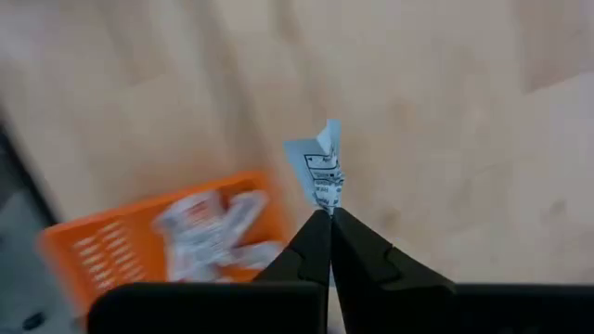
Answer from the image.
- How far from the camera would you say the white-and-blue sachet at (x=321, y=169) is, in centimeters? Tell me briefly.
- 10.9 centimeters or so.
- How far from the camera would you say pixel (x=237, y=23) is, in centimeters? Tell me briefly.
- 20.4 centimeters or so.
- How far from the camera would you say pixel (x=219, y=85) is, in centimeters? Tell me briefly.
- 21.5 centimeters or so.
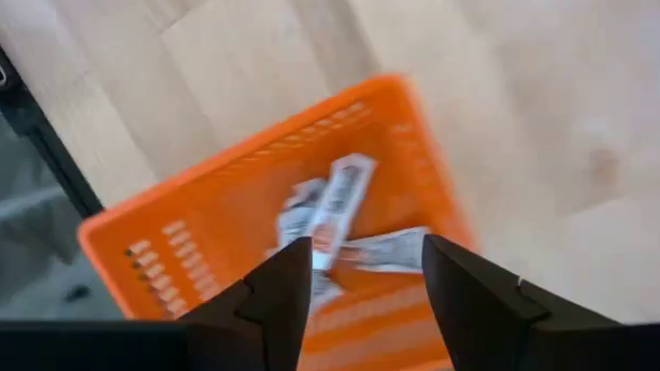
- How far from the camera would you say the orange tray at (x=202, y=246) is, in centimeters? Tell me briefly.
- 20.3 centimeters or so.
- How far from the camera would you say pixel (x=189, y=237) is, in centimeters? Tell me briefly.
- 20.0 centimeters or so.
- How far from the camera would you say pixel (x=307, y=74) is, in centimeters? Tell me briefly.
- 17.5 centimeters or so.
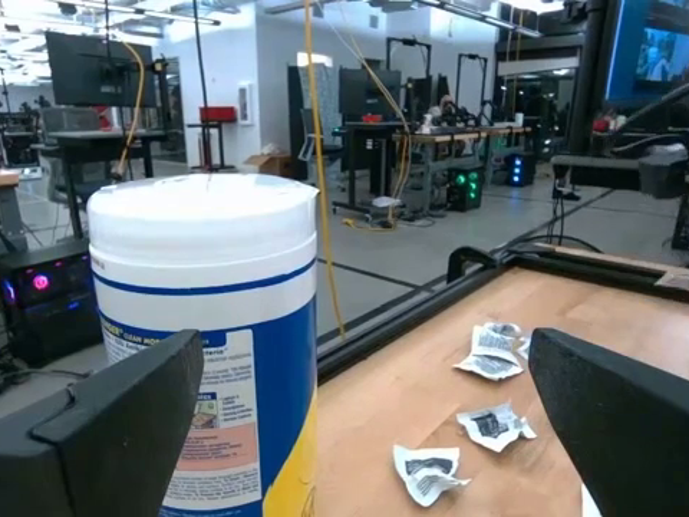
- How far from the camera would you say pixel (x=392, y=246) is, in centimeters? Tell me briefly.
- 374.8 centimeters or so.
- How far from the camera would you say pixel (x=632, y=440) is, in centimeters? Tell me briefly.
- 7.8 centimeters or so.
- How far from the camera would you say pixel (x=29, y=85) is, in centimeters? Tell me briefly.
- 434.3 centimeters or so.
